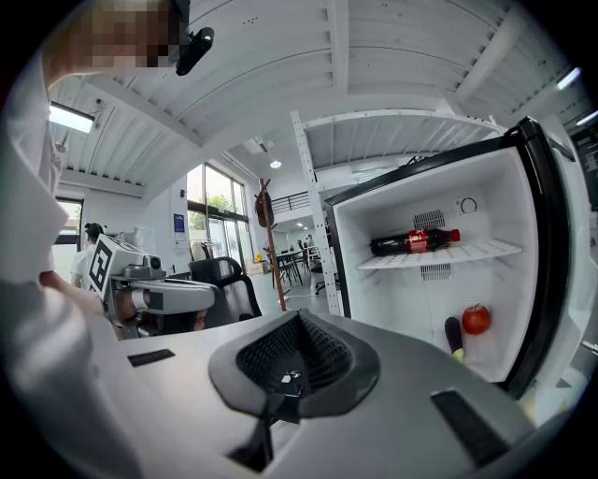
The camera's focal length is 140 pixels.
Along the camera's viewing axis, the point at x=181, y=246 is 274 cm out.
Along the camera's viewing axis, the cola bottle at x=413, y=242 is 30 cm out.
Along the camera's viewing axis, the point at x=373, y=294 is 38 cm out.
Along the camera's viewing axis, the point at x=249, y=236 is 607 cm out.
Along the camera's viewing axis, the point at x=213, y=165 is 426 cm out.
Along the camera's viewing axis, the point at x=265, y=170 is 602 cm out.
